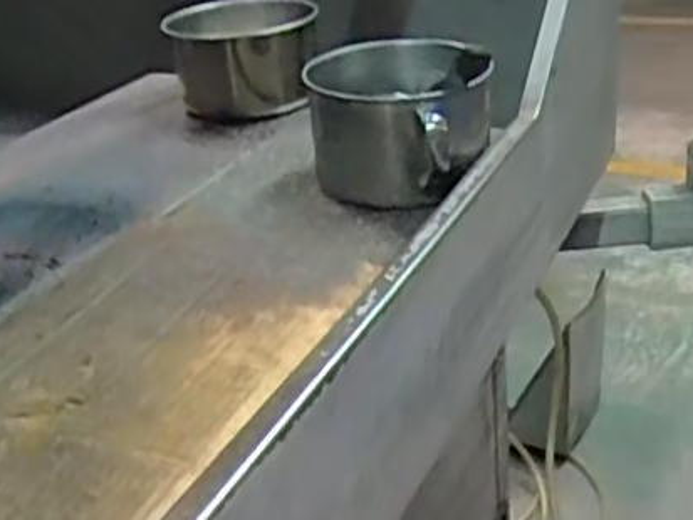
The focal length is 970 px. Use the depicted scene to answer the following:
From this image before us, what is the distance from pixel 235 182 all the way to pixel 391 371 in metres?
0.27

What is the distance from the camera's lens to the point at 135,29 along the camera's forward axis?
48.30 inches

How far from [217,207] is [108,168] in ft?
0.41

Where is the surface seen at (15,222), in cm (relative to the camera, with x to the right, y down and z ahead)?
(-24.3, -2.8, 71.9)

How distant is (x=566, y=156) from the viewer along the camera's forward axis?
974 millimetres

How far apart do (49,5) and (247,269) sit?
0.82 meters

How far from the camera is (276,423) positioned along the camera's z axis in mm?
422

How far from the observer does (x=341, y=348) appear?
0.47 m

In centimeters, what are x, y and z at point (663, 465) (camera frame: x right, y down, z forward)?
(55.9, 36.2, 168.9)

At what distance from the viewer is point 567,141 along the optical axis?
0.95 meters

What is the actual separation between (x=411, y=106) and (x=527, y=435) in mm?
1213

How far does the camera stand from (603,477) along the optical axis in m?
1.62

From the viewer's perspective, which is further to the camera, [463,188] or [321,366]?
[463,188]

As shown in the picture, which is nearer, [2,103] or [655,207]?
[655,207]

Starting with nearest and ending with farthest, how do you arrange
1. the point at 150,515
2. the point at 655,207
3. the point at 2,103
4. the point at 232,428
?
1. the point at 150,515
2. the point at 232,428
3. the point at 655,207
4. the point at 2,103

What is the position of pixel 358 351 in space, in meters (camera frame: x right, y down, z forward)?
(0.006, 0.047, 0.492)

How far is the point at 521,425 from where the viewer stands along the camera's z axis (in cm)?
174.7

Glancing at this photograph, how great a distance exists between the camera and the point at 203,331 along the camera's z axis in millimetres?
518

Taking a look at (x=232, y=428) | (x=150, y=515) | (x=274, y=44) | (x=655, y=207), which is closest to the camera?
(x=150, y=515)

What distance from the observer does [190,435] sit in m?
0.44

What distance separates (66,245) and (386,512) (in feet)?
0.99

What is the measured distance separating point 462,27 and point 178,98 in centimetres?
42.9

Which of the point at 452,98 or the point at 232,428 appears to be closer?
the point at 232,428
